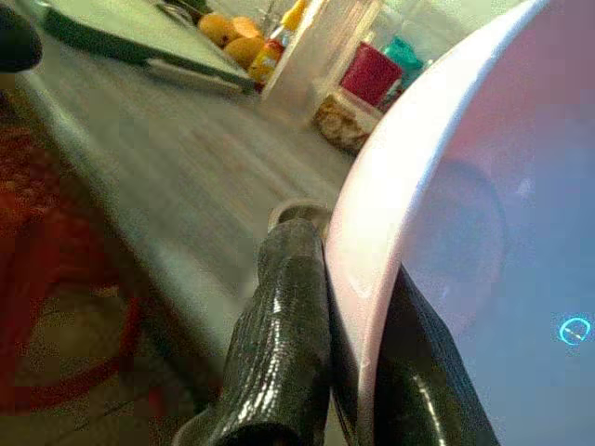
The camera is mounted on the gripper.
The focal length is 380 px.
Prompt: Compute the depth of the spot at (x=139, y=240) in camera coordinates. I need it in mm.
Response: ~210 millimeters

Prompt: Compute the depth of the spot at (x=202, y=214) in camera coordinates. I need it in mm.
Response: ~246 millimeters

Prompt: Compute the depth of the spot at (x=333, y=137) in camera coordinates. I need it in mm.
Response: ~612 millimeters

